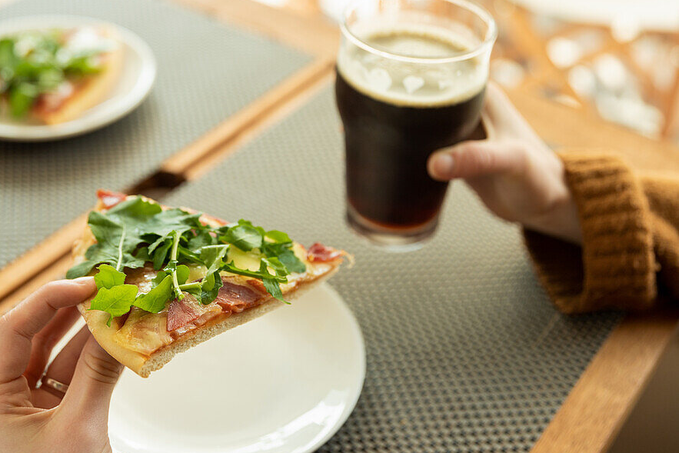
depth at the white plate at (246, 397) (centimeters): 68
the knit sweater cuff at (604, 241) distance from viewpoint (centimeters): 76
depth to point (374, 143) (centimeters): 76
farther from lens, the slice of pizza at (183, 277) or point (201, 68): point (201, 68)
point (57, 375) z-depth (centimeters): 67
